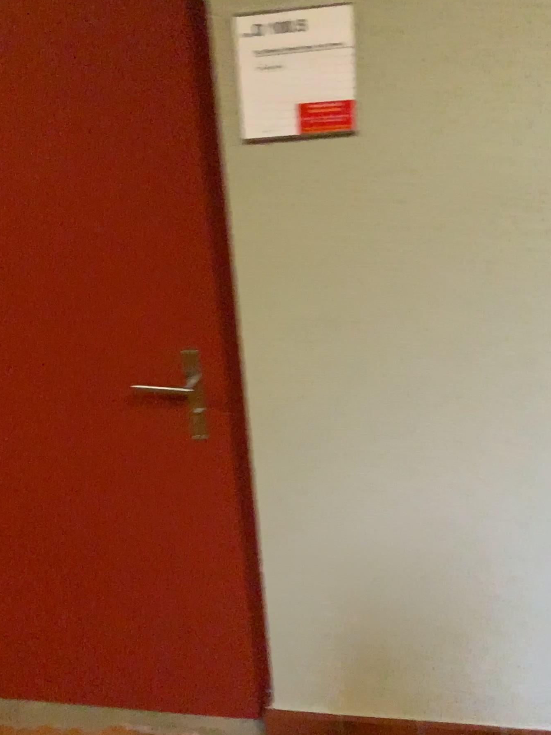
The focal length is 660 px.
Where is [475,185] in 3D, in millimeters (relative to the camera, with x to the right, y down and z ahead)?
(367, -332, 1203)

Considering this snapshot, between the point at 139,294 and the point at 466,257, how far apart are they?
69 cm

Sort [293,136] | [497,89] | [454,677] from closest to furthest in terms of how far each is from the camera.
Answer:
1. [497,89]
2. [293,136]
3. [454,677]

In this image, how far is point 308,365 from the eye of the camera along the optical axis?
1.39 metres

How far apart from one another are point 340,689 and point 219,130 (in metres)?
1.37

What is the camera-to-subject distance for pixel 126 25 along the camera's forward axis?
4.10 ft

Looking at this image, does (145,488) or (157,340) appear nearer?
(157,340)

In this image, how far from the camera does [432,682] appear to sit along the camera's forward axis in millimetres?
1610

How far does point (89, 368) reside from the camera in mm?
1519

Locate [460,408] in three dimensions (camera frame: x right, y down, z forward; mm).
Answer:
(382, 84, 1356)

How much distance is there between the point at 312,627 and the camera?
162 cm

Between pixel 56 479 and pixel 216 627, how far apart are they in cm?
57

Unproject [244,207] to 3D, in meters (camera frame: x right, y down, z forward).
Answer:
(-0.06, -0.32, 1.30)

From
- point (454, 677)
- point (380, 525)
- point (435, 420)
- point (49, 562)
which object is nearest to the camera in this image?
point (435, 420)

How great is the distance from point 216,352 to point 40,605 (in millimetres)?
938

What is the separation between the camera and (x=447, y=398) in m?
1.35

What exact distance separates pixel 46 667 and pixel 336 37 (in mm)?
1797

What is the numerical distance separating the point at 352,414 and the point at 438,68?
0.68m

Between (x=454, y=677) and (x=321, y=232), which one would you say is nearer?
(x=321, y=232)

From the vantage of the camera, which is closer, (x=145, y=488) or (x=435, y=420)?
(x=435, y=420)

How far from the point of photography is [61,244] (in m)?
1.42

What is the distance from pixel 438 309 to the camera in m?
1.30

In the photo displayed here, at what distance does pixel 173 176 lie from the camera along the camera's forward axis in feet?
4.36
